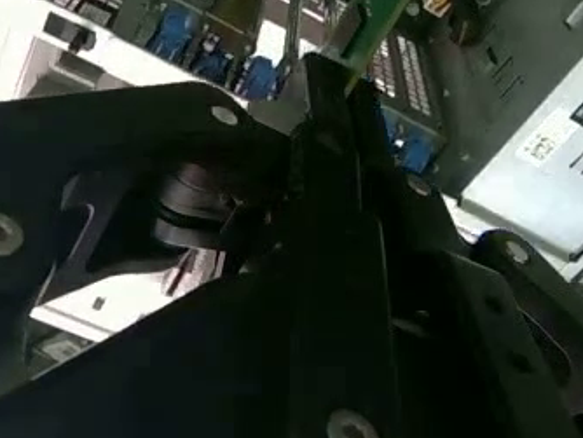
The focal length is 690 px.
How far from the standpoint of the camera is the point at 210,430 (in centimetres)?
7.0

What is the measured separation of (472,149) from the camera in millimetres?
305

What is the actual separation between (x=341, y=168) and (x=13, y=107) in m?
0.05

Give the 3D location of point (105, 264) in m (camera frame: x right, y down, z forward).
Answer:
(-0.028, 0.007, 0.104)

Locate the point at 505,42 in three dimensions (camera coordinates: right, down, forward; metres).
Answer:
(0.100, -0.083, 0.317)

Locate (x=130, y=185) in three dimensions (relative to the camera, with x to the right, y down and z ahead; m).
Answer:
(-0.024, -0.005, 0.102)

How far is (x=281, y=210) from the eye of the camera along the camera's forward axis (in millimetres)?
108

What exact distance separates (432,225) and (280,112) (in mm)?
40

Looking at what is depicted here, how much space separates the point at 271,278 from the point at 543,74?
0.22m

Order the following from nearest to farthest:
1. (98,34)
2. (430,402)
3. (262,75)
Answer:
(430,402)
(98,34)
(262,75)

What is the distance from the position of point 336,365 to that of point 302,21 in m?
0.29

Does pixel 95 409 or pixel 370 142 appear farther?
pixel 370 142

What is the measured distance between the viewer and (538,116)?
27.4 centimetres

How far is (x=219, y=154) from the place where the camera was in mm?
112

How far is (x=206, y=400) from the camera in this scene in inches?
2.87

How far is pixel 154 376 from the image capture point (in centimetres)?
7.3

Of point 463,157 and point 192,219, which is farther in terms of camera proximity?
point 463,157

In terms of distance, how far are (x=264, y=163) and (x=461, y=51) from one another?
264 mm

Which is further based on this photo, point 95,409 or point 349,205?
point 349,205

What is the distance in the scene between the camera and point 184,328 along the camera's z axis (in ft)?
0.26

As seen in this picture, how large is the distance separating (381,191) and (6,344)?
2.96 inches

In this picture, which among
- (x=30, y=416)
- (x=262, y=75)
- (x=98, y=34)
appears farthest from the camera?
(x=262, y=75)

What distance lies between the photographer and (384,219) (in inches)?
4.87
